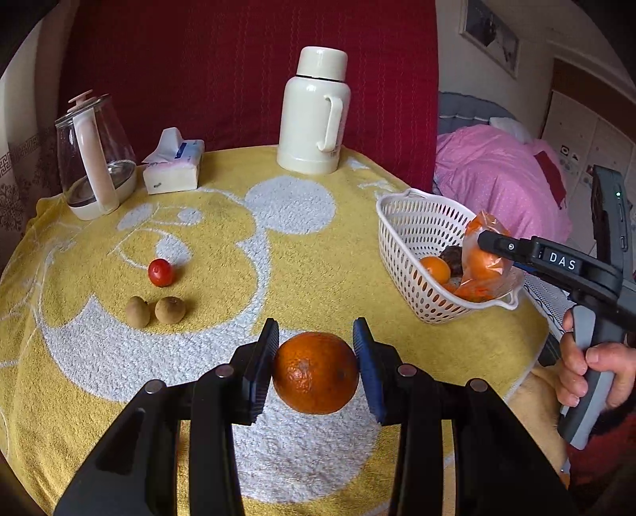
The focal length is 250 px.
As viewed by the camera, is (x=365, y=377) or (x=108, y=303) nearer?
(x=365, y=377)

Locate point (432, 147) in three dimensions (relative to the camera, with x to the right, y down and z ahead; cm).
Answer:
(61.7, -60.7, 108.6)

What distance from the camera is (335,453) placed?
135 millimetres

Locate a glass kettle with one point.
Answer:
(95, 155)

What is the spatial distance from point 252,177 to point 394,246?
28.9 cm

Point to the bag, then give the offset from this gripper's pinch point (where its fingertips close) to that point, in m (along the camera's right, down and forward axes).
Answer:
(483, 258), offset (0.152, -0.038, 0.054)

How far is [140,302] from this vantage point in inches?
6.96

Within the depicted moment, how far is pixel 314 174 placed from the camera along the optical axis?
1.432ft

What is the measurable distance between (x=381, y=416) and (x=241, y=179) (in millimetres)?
407

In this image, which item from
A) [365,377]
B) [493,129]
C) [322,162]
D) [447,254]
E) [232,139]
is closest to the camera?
[365,377]

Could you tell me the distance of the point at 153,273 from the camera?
8.00 inches

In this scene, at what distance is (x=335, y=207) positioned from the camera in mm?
358

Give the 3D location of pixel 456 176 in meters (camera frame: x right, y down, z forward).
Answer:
(0.779, -0.472, 1.131)

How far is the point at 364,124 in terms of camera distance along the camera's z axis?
91.8 centimetres

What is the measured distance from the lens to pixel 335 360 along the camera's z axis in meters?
0.093

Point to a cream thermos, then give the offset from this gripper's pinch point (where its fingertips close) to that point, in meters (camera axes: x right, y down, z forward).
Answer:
(314, 111), offset (-0.002, -0.289, 0.227)

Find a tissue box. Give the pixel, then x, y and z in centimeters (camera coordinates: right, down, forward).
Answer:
(175, 169), at (-21.9, -14.6, 31.8)

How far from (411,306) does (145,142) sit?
96.0 cm

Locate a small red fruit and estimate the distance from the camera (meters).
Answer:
(159, 272), 0.205 meters

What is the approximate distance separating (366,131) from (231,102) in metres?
0.572

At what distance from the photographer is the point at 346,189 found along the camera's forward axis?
40.3 centimetres

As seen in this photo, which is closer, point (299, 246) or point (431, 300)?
point (431, 300)
